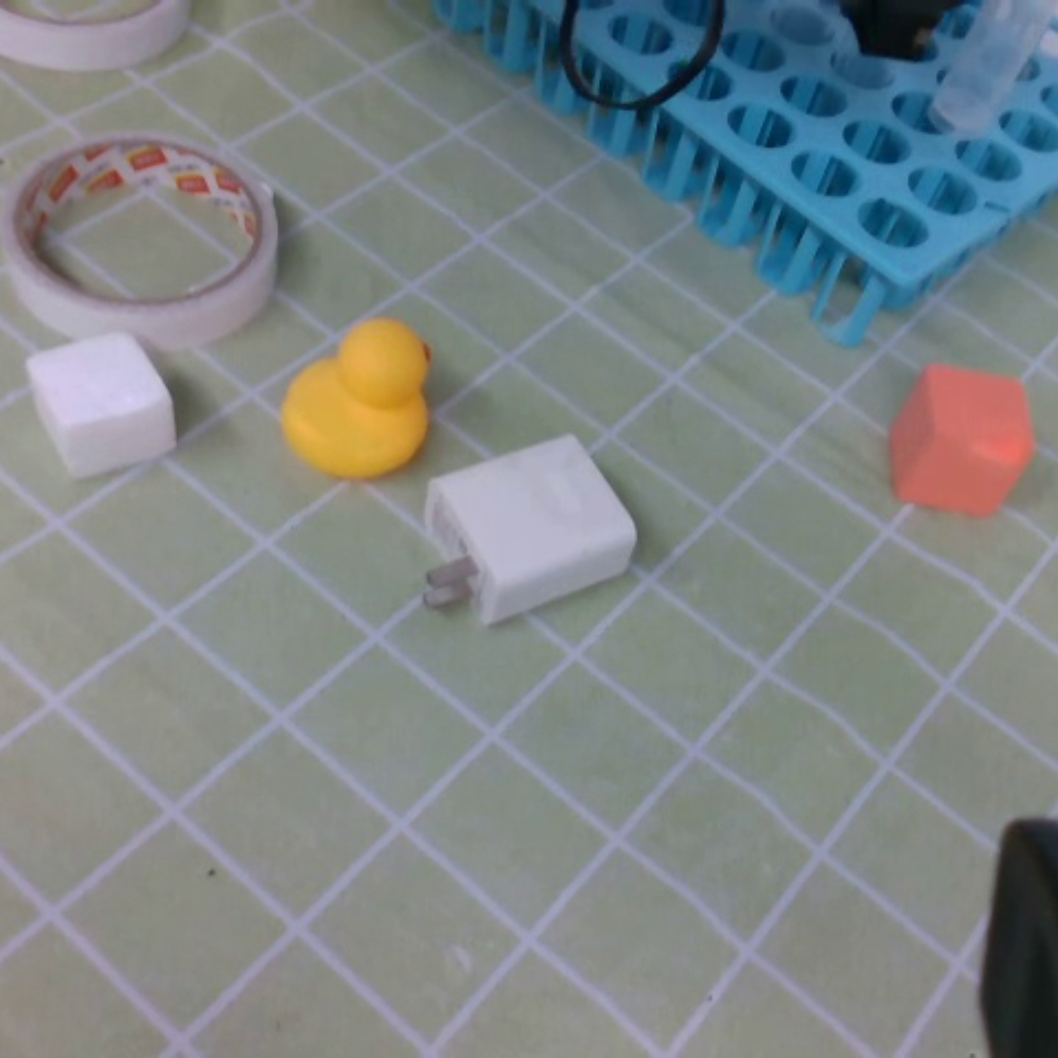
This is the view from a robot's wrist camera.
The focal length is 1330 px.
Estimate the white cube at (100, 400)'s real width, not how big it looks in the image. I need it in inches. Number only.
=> 1.5
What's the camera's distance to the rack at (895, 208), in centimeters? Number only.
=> 50.8
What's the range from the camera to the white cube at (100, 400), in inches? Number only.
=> 16.3
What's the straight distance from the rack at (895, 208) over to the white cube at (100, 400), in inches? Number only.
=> 11.7
